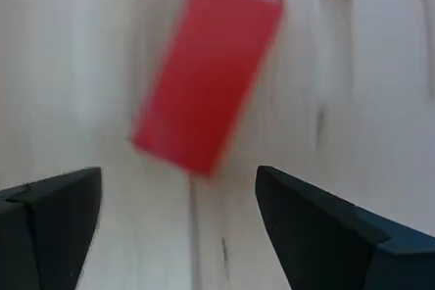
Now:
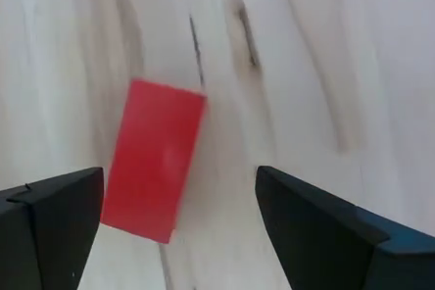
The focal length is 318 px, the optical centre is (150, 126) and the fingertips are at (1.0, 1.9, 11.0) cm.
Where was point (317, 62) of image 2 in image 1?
out of view
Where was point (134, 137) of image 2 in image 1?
[187, 58]
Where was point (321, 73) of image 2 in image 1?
[427, 1]
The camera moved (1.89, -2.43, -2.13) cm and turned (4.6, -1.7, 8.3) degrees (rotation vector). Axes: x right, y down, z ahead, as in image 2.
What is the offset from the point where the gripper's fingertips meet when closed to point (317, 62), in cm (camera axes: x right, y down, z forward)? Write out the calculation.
Same point in image 1: out of view, so can't triangulate
Depth ≈ 12.2 cm
Right of the camera = (x - centre x) · depth / focal length = (317 - 150) · 12.2 / 318 = 6.4 cm
Down from the camera = (y - centre y) · depth / focal length = (62 - 126) · 12.2 / 318 = -2.5 cm
Offset = (right, down, depth) - fingertips = (6.4, -2.5, 12.2) - (1.0, 1.9, 11.0) = (5.4, -4.4, 1.2) cm
Between the fingers? no
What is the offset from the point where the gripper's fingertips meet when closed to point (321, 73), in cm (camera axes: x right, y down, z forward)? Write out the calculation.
Same point in image 1: (427, 1)
Lens distortion: small
Corrected for the turn = (427, 1) rotated by (-4.6, 1.7, -8.3) degrees = (415, -12)
Disparity in x = 415 - 321 = 94 px
Pixels from centre = 415 - 150 = 265 px
Depth = (focal length · move right - pixels from centre · move ahead) / disparity = (318 · 1.89 - 265 · (-2.13)) / 94 = (601.02 - (-564.45)) / 94 = 1165.47 / 94 = 12.4 cm
Right of the camera = (x - centre x) · depth / focal length = (321 - 150) · 12.4 / 318 = 6.7 cm
Down from the camera = (y - centre y) · depth / focal length = (73 - 126) · 12.4 / 318 = -2.1 cm
Offset = (right, down, depth) - fingertips = (6.7, -2.1, 12.4) - (1.0, 1.9, 11.0) = (5.7, -4.0, 1.4) cm
Between the fingers? no
